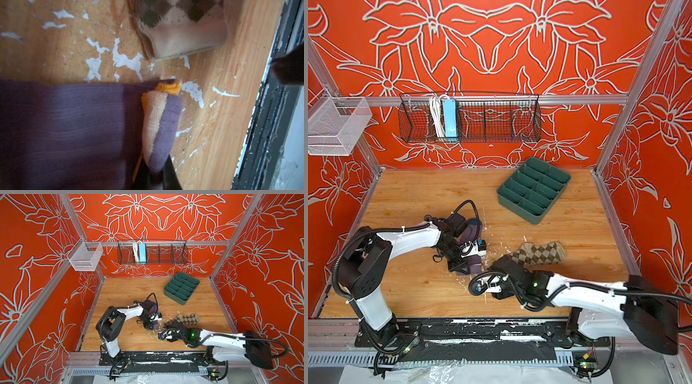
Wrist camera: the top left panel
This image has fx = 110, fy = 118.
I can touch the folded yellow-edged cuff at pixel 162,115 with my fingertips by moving 0.005 metres to the right, 0.047 metres up and 0.010 metres back.
